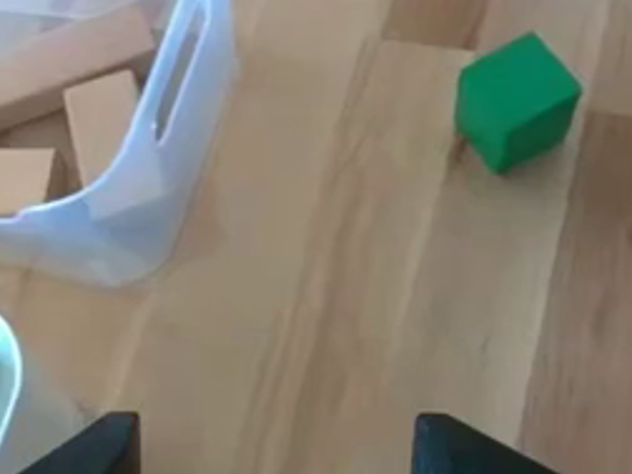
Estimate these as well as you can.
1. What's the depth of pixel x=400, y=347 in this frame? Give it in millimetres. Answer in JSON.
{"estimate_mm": 285}
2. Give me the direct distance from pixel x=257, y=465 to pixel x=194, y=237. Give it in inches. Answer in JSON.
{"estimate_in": 3.6}
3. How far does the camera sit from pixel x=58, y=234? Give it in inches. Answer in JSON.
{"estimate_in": 10.1}
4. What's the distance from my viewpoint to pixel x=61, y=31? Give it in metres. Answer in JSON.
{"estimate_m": 0.340}
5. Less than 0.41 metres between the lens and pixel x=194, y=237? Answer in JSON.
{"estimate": true}
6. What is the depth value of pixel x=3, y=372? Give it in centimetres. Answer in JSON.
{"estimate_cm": 28.2}
